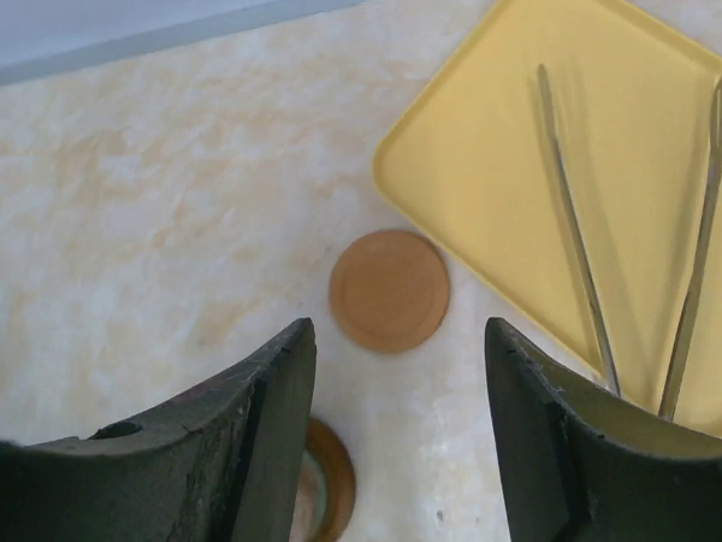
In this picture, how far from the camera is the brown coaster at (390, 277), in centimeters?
Somewhere near 38.2 centimeters.
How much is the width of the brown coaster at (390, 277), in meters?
Close to 0.089 meters.
